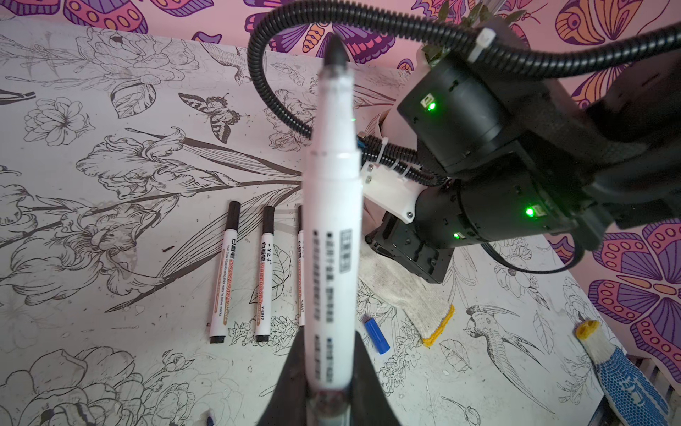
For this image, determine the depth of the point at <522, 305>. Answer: 38.7 centimetres
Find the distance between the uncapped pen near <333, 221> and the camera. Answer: 4.8 centimetres
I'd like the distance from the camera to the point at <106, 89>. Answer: 29.6 centimetres
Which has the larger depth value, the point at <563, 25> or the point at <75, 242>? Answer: the point at <563, 25>
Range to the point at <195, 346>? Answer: 21.5 centimetres
